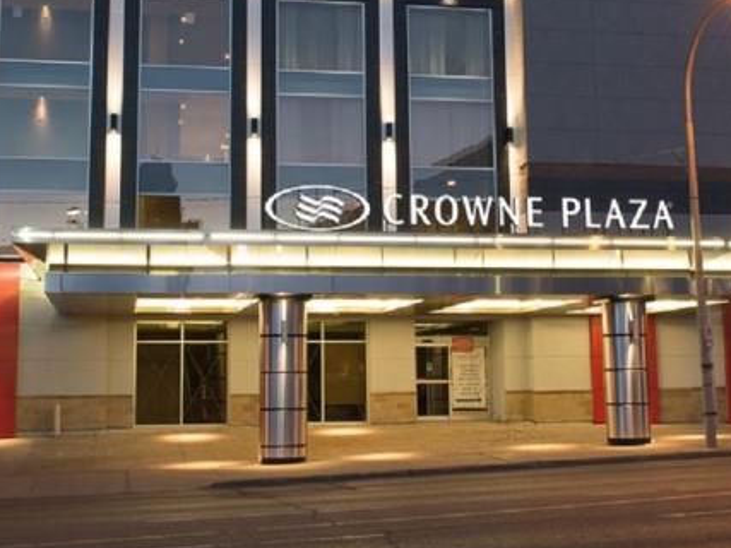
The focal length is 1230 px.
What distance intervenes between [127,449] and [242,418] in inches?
285

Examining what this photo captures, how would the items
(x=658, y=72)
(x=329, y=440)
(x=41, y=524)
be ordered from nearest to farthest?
(x=41, y=524)
(x=329, y=440)
(x=658, y=72)

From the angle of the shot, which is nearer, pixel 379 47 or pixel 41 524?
pixel 41 524

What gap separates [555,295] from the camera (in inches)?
1209

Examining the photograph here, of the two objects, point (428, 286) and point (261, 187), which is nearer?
point (428, 286)

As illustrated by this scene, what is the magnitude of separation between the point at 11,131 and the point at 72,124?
1.81 m

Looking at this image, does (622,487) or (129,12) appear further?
(129,12)

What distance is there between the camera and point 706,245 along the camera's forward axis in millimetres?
31367

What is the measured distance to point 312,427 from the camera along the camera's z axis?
1519 inches

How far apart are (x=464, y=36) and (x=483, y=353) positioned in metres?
10.6

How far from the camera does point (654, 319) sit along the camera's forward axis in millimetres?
40190

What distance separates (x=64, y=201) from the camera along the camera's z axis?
36.6 meters

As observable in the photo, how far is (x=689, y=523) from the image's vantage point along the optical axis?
14.7m

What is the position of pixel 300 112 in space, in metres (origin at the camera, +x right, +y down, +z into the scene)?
(-2.05, -5.11, 38.62)

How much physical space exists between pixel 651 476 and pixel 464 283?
898 cm

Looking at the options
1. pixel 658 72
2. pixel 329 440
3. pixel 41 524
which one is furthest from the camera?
pixel 658 72

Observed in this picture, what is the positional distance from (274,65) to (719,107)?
14.8m

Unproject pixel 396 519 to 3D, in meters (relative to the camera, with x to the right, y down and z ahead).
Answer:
(0.40, 3.18, 16.30)

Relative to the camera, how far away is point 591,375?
40.2 metres

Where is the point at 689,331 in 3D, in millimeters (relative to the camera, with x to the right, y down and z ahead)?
(10536, 1841, 40306)

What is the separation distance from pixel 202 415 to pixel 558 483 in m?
19.3

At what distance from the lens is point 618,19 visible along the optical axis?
132ft

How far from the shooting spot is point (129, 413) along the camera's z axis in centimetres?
3711
